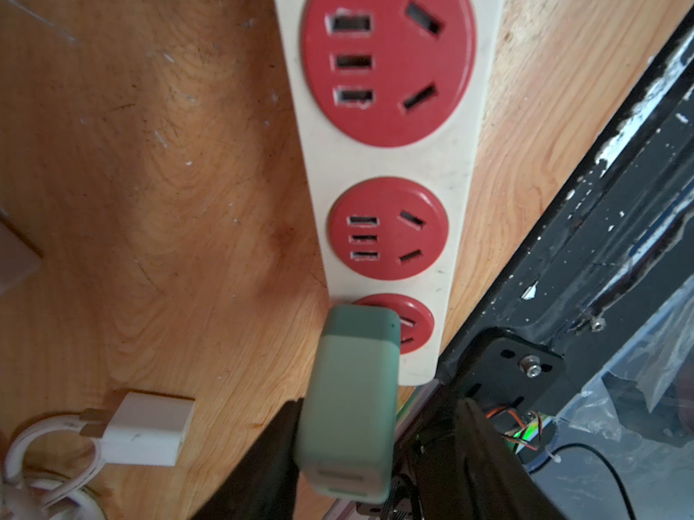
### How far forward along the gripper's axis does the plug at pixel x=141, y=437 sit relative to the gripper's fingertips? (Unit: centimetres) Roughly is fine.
3 centimetres

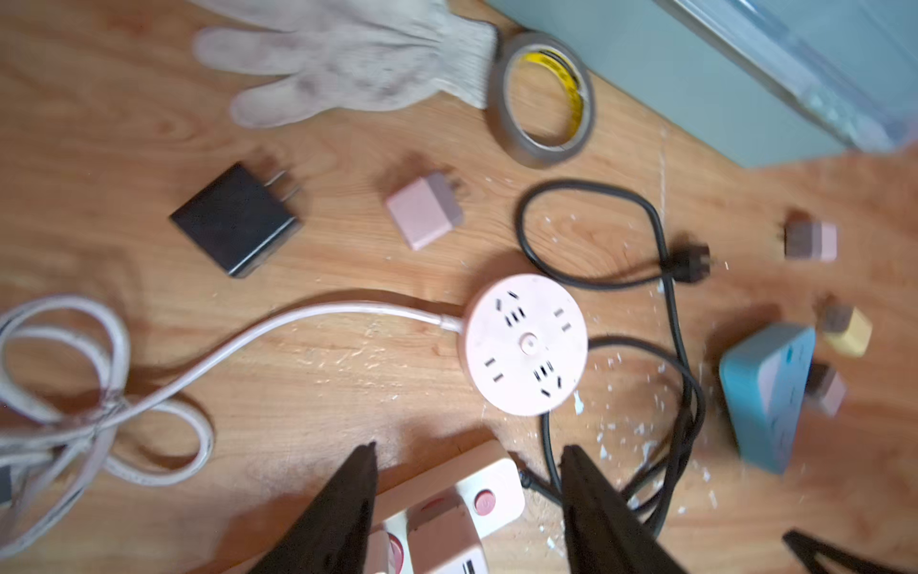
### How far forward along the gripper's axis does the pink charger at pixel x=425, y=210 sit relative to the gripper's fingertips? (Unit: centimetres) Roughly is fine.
16 centimetres

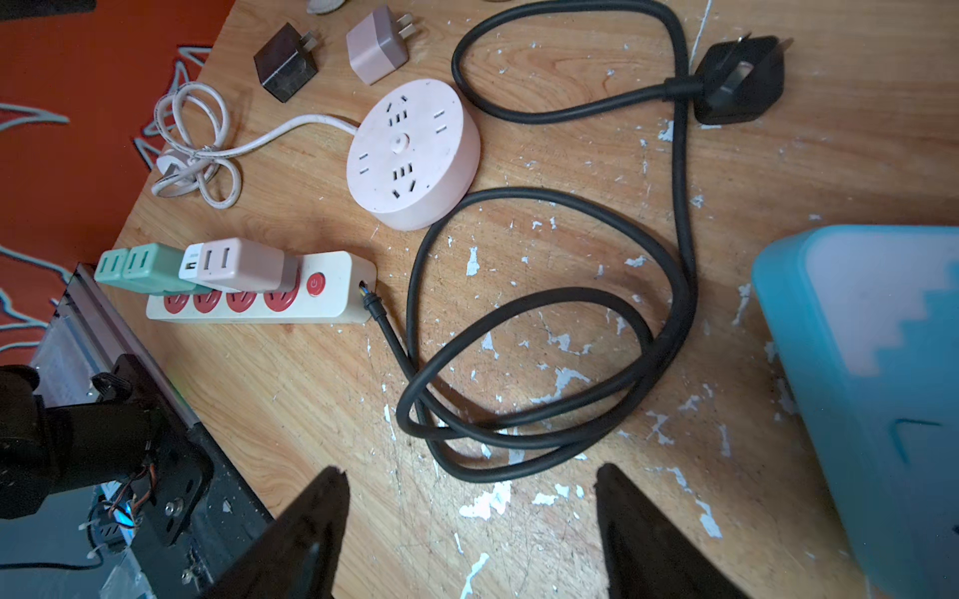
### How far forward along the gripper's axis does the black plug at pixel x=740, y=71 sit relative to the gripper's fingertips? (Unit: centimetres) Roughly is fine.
13 centimetres

